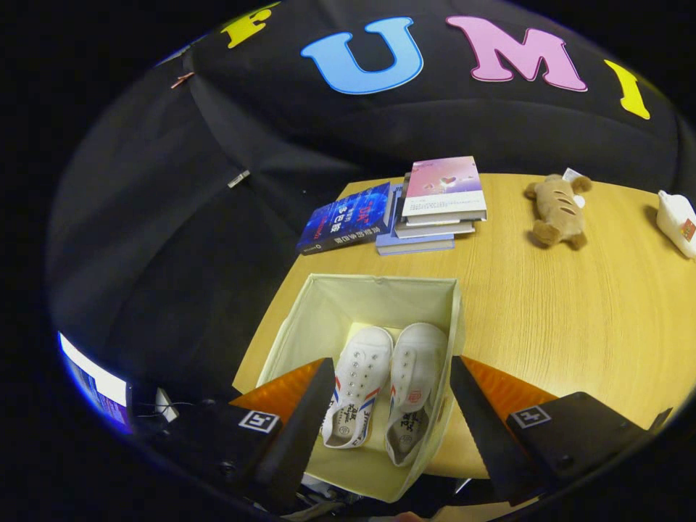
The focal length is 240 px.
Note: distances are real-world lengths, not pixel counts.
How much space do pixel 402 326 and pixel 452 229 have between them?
220mm

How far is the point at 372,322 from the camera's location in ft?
1.19

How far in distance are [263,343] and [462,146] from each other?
2.604ft

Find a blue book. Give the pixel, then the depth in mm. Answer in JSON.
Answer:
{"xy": [348, 217], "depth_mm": 552}

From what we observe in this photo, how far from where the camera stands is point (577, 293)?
0.25 metres

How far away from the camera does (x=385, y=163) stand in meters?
0.73

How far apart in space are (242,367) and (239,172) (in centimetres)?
81.0

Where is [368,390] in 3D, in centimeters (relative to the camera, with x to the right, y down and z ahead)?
(1.9, 19.9, 27.6)

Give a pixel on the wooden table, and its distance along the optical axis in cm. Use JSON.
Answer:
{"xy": [576, 312], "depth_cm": 23.3}

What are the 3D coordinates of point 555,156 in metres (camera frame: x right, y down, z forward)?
(0.565, -0.363, 0.419)

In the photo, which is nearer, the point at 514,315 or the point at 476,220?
the point at 514,315

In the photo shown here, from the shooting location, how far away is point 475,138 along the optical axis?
514 millimetres

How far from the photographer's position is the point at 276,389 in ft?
0.35

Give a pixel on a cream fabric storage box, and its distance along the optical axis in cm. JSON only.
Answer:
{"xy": [330, 304], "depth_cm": 33.3}

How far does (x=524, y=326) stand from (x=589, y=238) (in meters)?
0.27

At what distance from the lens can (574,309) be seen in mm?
238

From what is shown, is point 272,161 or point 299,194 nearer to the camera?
point 272,161

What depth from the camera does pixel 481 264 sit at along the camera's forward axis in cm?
37.6

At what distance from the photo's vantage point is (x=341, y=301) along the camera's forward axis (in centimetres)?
33.3

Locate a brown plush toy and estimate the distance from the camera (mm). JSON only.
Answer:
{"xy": [558, 210], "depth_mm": 301}

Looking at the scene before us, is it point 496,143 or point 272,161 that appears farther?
point 272,161

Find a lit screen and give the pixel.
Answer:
(94, 384)
